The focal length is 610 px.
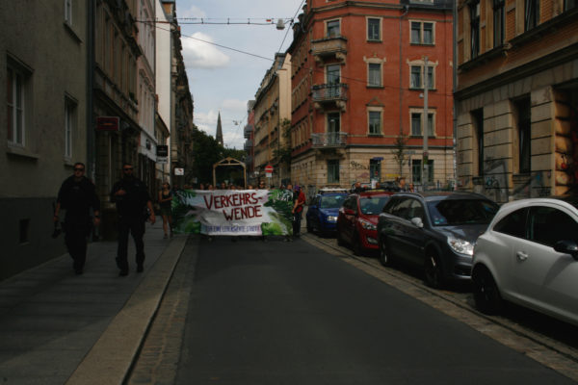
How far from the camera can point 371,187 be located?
46.3 meters

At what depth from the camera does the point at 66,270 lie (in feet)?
35.8

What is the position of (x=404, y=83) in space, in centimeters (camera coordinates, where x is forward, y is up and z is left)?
(5119, 911, -959)

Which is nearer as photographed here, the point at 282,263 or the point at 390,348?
the point at 390,348

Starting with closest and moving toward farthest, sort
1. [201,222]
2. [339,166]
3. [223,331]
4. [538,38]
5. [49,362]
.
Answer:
[49,362] → [223,331] → [538,38] → [201,222] → [339,166]

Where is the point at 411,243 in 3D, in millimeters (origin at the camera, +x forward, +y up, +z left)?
(11211, -941, -2242)

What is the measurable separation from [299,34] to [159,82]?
15112 millimetres

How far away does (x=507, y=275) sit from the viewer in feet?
23.6

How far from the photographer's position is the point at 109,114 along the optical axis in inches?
802

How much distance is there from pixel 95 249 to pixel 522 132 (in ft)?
41.3

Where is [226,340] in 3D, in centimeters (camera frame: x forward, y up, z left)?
(632, -152, 64)

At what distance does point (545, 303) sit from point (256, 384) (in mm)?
3358

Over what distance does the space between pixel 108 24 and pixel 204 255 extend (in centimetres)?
1044

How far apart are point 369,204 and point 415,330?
9.56 m

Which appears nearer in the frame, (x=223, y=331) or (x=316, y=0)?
(x=223, y=331)

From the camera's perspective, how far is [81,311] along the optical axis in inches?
289

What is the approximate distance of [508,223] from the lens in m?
7.50

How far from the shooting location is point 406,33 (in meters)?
51.5

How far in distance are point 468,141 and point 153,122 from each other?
74.0ft

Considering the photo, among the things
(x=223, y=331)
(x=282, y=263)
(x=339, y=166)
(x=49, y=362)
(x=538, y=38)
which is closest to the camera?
(x=49, y=362)

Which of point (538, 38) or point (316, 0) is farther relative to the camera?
point (316, 0)

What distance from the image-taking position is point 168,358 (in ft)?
18.6

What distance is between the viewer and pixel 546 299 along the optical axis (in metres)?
6.40
